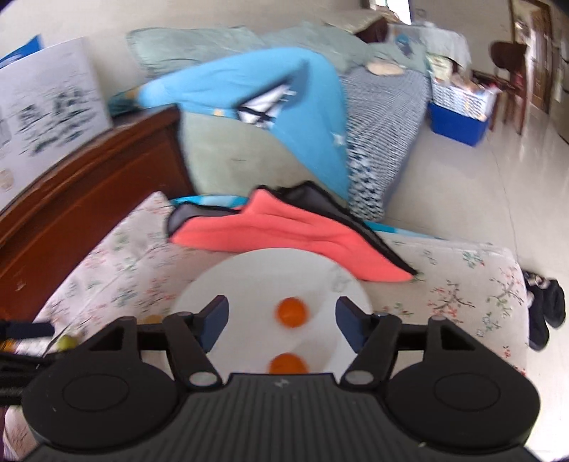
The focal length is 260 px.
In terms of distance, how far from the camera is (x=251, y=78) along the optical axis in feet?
1.025

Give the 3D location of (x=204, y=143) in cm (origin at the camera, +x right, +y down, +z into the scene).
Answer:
(-13.6, -17.1, 43.9)

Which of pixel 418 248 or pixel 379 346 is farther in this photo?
pixel 418 248

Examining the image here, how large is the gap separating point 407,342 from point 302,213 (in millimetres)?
259

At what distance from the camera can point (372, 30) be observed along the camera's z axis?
134.7 cm

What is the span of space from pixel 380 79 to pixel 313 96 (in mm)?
1070

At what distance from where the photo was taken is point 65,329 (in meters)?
0.274

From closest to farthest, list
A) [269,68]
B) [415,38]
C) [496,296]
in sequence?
[496,296], [269,68], [415,38]

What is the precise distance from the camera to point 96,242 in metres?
0.357

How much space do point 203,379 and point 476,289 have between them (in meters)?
0.300

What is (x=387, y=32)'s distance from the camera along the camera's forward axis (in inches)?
54.80

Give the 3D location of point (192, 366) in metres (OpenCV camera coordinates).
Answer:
(-0.023, 0.033, 0.060)

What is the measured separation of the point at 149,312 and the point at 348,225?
0.260m

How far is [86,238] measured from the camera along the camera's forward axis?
1.113 ft

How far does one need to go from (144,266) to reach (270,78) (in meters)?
0.317

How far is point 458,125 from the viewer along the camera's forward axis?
122.2 centimetres

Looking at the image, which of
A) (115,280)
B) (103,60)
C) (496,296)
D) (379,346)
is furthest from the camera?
(103,60)

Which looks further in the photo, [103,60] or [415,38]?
[415,38]

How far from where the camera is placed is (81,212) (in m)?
0.323

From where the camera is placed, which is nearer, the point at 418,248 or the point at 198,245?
the point at 418,248

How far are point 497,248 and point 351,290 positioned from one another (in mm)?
222

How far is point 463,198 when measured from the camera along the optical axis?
888 mm

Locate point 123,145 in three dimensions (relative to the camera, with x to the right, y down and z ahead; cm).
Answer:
(-24.6, -14.7, 34.6)
